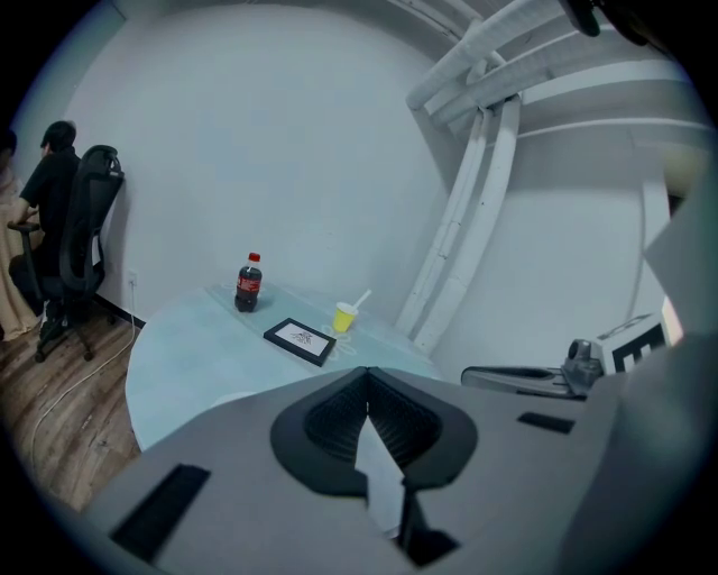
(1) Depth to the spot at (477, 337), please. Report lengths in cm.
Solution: 63.0 centimeters
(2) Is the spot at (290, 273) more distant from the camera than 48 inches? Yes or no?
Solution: no
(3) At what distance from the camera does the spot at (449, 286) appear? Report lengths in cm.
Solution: 58.7 centimeters
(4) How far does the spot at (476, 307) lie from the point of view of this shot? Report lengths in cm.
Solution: 67.8 centimeters
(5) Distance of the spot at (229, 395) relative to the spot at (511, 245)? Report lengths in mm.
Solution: 987 millimeters
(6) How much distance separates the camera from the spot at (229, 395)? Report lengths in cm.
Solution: 18.2 centimeters
